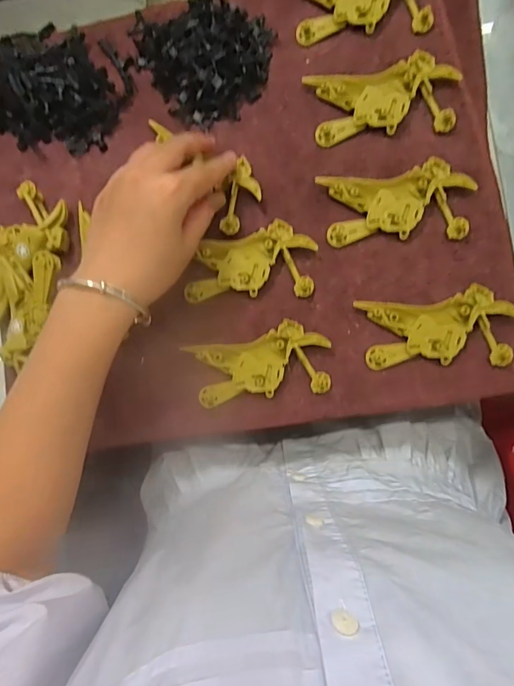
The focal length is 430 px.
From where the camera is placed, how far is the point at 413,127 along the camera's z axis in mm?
333

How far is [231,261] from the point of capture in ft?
1.072

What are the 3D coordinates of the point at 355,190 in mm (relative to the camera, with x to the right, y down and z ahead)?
(71, -110, 326)

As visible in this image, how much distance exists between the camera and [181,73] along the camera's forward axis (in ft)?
1.102

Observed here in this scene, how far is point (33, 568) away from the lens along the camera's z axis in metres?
0.253

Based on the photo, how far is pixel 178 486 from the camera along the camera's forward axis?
1.214ft

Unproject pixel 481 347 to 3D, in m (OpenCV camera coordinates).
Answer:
(0.158, 0.004, 0.315)

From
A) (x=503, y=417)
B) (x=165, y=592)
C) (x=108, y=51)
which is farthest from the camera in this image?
(x=503, y=417)

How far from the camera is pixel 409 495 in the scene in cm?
30.7

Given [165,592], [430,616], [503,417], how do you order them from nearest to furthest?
1. [430,616]
2. [165,592]
3. [503,417]

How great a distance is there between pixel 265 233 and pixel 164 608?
251 mm

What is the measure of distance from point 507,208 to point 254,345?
210mm

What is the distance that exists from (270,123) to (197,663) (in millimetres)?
350

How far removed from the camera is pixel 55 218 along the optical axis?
0.331 m

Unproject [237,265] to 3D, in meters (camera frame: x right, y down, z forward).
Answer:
(-0.015, -0.057, 0.325)

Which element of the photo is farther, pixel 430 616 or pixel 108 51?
pixel 108 51

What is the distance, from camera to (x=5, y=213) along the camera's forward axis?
34.7cm

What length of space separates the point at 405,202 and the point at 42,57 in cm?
29.7

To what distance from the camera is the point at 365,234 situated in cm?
32.7

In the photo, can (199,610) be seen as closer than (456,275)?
Yes

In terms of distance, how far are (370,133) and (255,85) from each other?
94 millimetres

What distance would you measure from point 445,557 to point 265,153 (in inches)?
11.64

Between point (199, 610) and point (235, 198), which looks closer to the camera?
point (199, 610)
